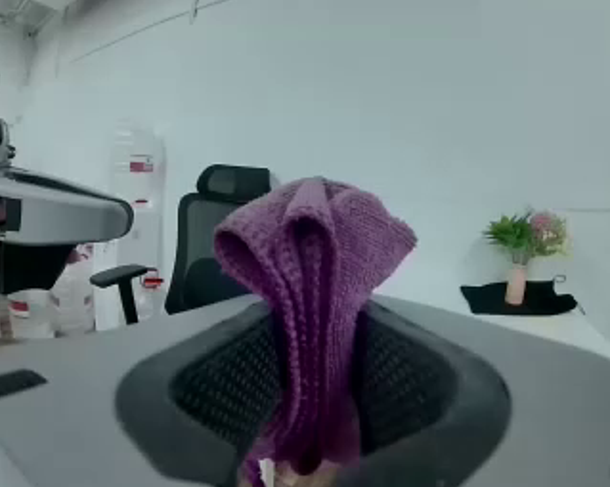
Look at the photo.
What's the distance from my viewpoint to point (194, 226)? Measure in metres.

1.311 m

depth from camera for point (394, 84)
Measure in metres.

1.005 m

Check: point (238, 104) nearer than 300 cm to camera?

yes

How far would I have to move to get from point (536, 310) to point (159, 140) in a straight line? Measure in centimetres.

202.6 cm

